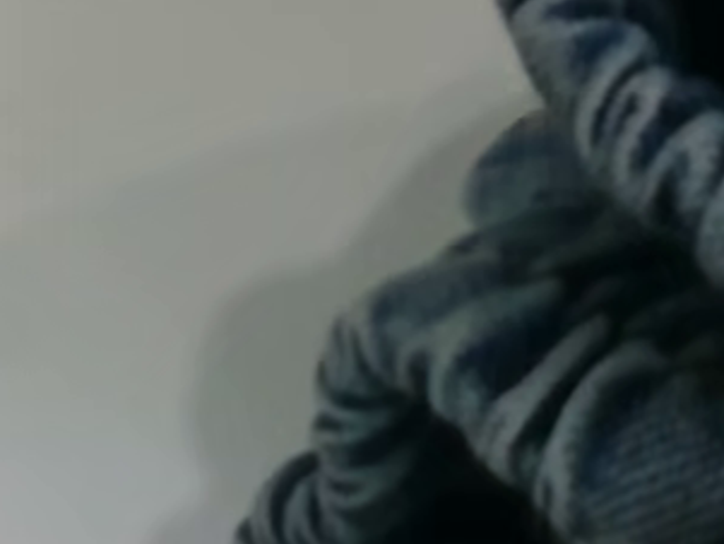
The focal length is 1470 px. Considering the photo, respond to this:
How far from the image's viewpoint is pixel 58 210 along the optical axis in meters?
0.372

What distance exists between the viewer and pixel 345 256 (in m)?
0.369

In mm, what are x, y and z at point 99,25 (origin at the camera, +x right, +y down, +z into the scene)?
(-70, -66, 398)

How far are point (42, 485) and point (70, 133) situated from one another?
9.6 centimetres

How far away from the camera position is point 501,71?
39.3 cm

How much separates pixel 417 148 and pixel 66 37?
0.099 m

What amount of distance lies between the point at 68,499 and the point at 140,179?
8.7cm

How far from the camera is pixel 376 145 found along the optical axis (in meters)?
0.384

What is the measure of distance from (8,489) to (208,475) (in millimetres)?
47

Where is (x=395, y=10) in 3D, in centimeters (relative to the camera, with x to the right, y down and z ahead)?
(0.9, -7.0, 40.1)

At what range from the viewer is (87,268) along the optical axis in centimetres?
36.4

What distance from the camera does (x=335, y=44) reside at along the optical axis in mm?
397

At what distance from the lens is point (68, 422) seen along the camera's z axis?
0.345 m

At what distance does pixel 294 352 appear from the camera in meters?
0.356

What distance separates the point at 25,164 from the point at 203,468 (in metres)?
0.096

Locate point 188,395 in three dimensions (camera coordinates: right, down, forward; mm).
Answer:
(-41, 30, 349)

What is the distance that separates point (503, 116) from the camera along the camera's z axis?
0.386 metres
